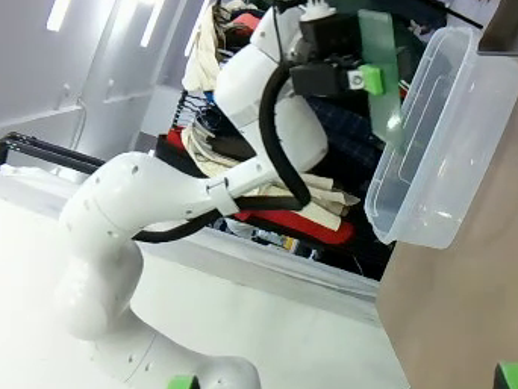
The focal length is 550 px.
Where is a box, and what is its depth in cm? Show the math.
Location: (449, 136)
Edge pixels: (402, 240), (479, 54)
Apparent size = sqrt((479 - 402)^2 + (240 - 54)^2) = 201 px
True size: about 27.3 cm
Depth = focal length * true size / apparent size = 550 * 27.3 / 201 = 74.7 cm
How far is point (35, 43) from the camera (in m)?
2.76
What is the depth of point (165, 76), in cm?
660.5
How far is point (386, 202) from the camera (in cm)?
89.4
